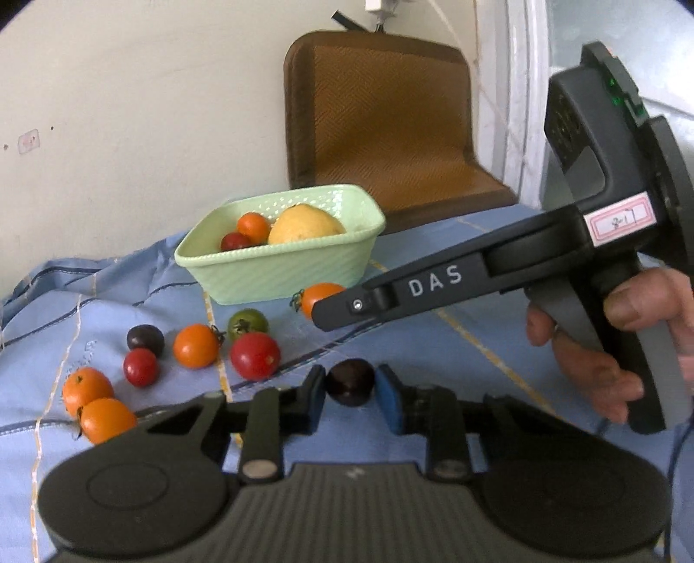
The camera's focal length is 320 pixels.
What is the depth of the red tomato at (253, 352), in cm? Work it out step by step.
Actual size ~ 2.9 cm
Edge pixels: (241, 334), (269, 377)
Size in pixels = sqrt((269 - 241)**2 + (377 - 334)**2) = 51 px
Depth = focal length * actual size / size in pixels = 320 * 2.9 / 51 = 18.2 cm
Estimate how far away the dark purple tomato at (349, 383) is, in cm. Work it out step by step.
Actual size ~ 2.2 cm
Edge pixels: (349, 359), (349, 406)
Size in pixels = 406 - 359 = 47 px
Depth = focal length * actual size / size in pixels = 320 * 2.2 / 47 = 15.0 cm
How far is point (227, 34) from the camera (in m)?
0.28
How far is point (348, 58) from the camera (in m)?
0.35
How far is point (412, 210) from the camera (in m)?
0.41
